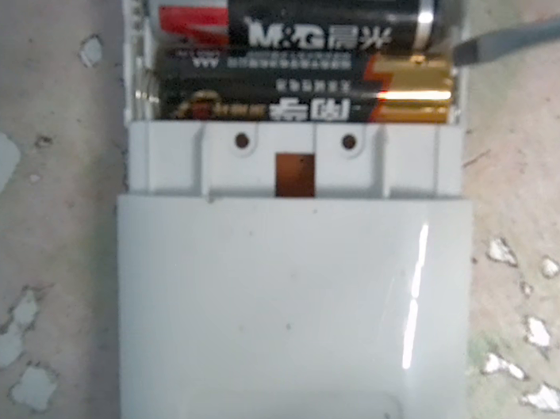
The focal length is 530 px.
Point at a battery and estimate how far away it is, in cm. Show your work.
Position in the image: (278, 9)
Endpoints: (149, 6), (438, 12)
Size in the image = sqrt((438 - 149)**2 + (12 - 6)**2) = 289 px
Real size ~ 4.6 cm
Depth = focal length * real size / size in the image = 530 * 4.6 / 289 = 8.4 cm
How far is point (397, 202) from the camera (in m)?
0.08
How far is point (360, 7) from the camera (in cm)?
8.4
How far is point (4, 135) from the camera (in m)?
0.10
